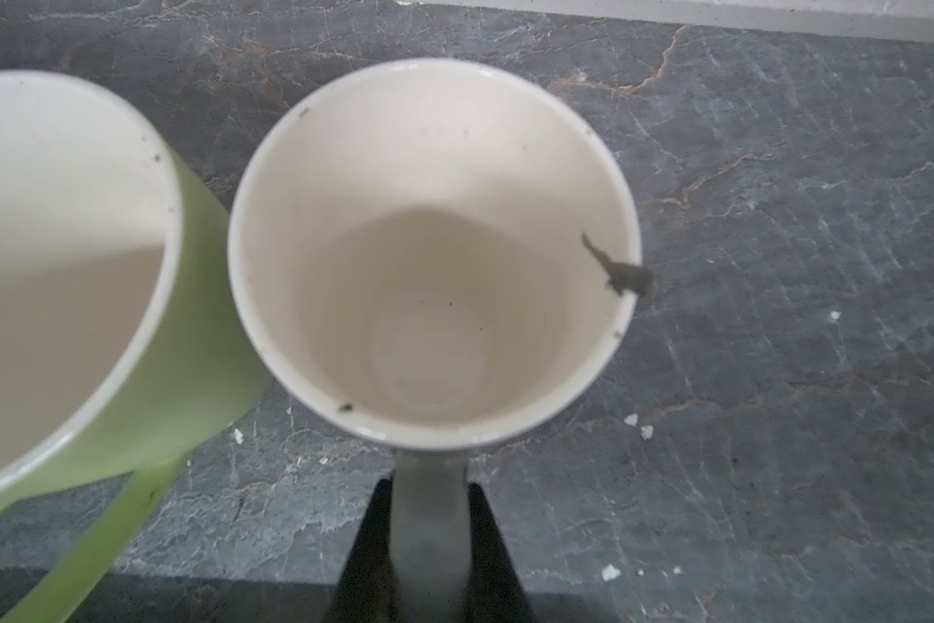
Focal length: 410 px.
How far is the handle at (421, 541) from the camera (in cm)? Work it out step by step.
True size ≈ 1.4 cm
Edges: (389, 541), (470, 541)
Size in pixels = 470 − 389 = 81 px
Distance from the camera = focal length × true size / size in pixels = 410 × 1.4 / 81 = 7.1 cm
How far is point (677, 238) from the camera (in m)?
0.20
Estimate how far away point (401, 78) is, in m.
0.09
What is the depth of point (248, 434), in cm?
16.5
